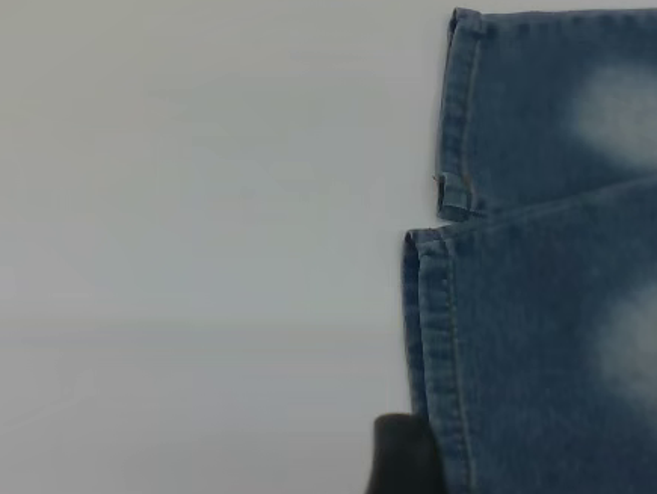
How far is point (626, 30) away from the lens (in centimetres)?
65.3

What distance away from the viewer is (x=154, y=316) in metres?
0.50

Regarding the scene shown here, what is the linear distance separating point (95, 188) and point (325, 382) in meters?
0.19

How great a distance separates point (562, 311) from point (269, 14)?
0.31m

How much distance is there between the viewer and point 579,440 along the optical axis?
453mm

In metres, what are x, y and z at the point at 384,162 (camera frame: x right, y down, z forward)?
(0.035, -0.053, 0.581)

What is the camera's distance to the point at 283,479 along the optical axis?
0.44 m

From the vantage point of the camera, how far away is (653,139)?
1.937 ft

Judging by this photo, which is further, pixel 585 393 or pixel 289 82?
pixel 289 82

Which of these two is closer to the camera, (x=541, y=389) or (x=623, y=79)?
(x=541, y=389)

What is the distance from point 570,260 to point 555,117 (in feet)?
0.40

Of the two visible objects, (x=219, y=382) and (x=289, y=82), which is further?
(x=289, y=82)

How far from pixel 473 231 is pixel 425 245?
1.17 inches

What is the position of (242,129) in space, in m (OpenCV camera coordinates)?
(-0.055, -0.076, 0.595)

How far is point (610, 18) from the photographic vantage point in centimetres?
66.0

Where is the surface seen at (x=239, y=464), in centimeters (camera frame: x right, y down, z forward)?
(-4.4, 10.7, 44.8)

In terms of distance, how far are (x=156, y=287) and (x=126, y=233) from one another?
1.75 inches

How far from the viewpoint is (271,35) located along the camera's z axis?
0.65 meters

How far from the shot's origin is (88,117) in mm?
596

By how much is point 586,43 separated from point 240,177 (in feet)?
0.85

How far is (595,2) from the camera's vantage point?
684 mm
